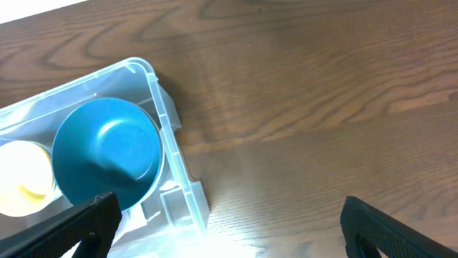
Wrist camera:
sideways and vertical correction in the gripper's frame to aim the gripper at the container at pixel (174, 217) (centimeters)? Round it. left: 10; down: 24
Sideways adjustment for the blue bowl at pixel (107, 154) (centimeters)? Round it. left: 21
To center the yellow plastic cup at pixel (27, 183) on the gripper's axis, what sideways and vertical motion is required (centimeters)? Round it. left: 34; down: 17
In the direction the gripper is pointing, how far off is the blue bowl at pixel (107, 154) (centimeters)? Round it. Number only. 27
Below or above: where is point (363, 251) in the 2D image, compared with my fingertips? below
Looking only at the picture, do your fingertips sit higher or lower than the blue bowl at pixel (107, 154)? lower
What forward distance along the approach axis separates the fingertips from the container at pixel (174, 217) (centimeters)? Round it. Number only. 24
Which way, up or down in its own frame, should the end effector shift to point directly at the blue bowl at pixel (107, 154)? down
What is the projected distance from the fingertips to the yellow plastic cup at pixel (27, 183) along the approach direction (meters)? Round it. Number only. 0.24
